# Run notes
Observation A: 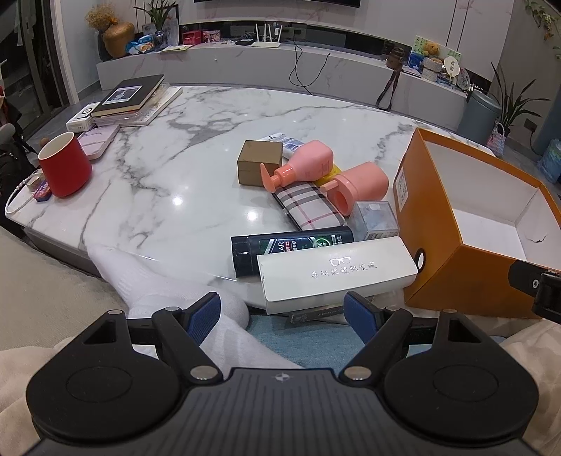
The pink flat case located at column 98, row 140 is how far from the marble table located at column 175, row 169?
247 mm
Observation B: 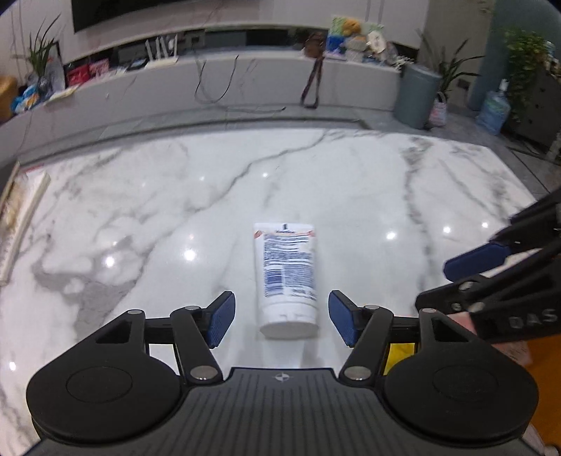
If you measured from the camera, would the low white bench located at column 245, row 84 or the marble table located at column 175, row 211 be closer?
The marble table
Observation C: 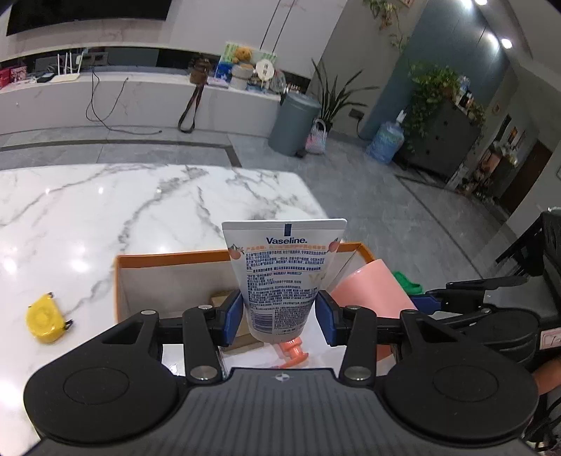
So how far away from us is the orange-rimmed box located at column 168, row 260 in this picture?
223 mm
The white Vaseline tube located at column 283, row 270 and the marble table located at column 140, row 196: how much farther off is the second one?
308 mm
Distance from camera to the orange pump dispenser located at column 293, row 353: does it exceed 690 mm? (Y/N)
N
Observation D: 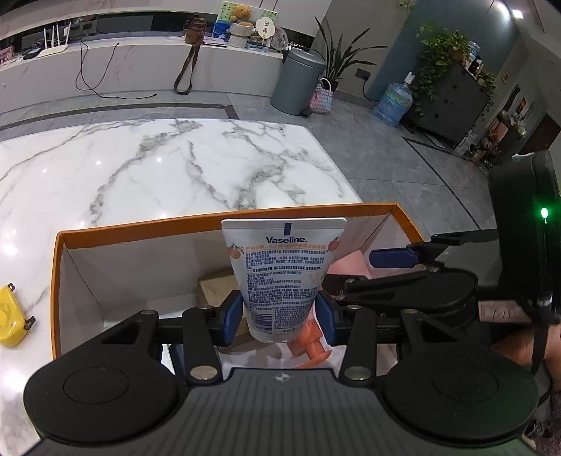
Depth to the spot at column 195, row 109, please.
1281 mm
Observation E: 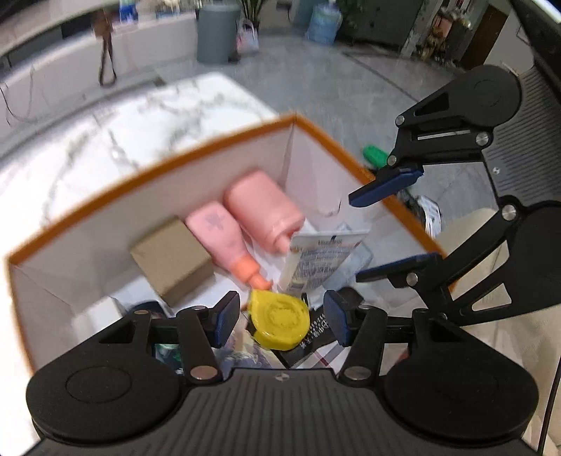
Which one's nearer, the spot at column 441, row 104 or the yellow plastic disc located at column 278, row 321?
The spot at column 441, row 104
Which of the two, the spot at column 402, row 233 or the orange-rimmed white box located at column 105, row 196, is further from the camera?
The spot at column 402, row 233
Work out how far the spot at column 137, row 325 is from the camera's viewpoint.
76 mm
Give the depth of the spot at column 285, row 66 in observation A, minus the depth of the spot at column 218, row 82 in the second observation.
259 mm
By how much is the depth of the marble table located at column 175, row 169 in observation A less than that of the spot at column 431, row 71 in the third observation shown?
1523 mm
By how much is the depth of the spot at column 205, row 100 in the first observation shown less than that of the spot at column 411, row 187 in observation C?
1698 mm
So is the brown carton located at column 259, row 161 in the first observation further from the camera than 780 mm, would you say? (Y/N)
N
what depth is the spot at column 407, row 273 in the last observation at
119 mm
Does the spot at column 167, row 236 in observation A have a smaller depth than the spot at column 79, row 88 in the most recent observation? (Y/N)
Y
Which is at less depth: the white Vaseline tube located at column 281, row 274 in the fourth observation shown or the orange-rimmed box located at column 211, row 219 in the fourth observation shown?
The white Vaseline tube
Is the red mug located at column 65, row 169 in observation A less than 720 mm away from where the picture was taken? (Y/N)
Y
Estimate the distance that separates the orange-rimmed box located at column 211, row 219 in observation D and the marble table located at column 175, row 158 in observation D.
251 mm
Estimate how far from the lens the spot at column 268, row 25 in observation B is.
1298 mm
